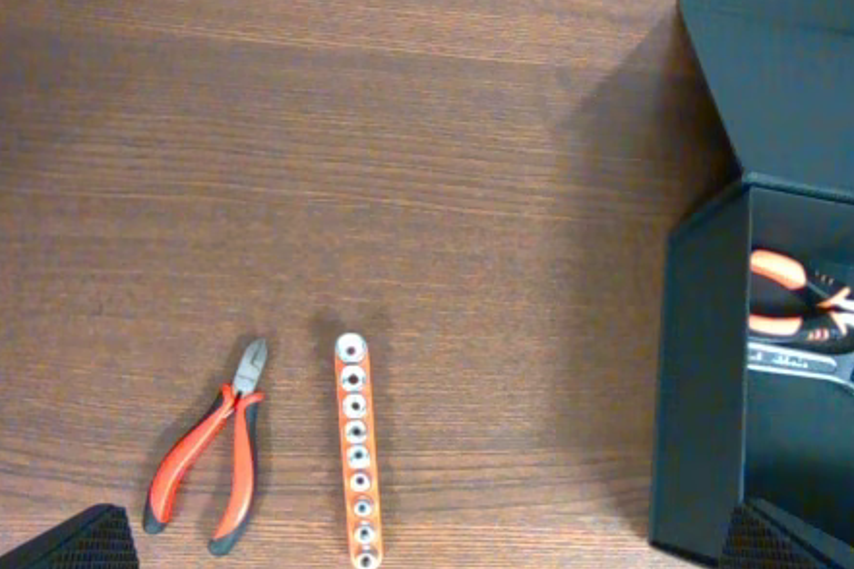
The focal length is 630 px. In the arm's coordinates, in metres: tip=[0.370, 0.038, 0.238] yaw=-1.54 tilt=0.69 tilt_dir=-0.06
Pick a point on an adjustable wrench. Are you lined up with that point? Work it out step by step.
Adjustable wrench: at (839, 368)
Going straight down, the gripper lands at: (398, 484)
Offset right in the picture: about 0.254 m
Offset up in the picture: about 0.066 m
Picture right, in the arm's axes = (cos(yaw), sin(yaw)) = (cos(-1.54), sin(-1.54)) = (0.031, -1.000)
Picture up, in the arm's axes = (-sin(yaw), cos(yaw)) = (1.000, 0.031)
Move = offset right * picture right + offset up * picture up = 0.254 * (0.031, -1.000) + 0.066 * (1.000, 0.031) = (0.074, -0.252) m
Goal = tip + move = (0.370, 0.038) + (0.074, -0.252) = (0.444, -0.214) m
Distance to move = sqrt(0.074^2 + (-0.252)^2) = 0.263 m
Lined up (within 0.02 m)? 0.263 >= 0.02, so no
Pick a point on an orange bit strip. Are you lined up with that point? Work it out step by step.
Orange bit strip: at (357, 449)
Going straight down, the gripper lands at: (398, 484)
Offset right in the picture: about -0.021 m
Offset up in the picture: about 0.018 m
Picture right, in the arm's axes = (cos(yaw), sin(yaw)) = (cos(-1.54), sin(-1.54)) = (0.031, -1.000)
Picture up, in the arm's axes = (-sin(yaw), cos(yaw)) = (1.000, 0.031)
Move = offset right * picture right + offset up * picture up = -0.021 * (0.031, -1.000) + 0.018 * (1.000, 0.031) = (0.017, 0.022) m
Goal = tip + move = (0.370, 0.038) + (0.017, 0.022) = (0.387, 0.060) m
Distance to move = sqrt(0.017^2 + 0.022^2) = 0.028 m
Lined up (within 0.02 m)? 0.028 >= 0.02, so no
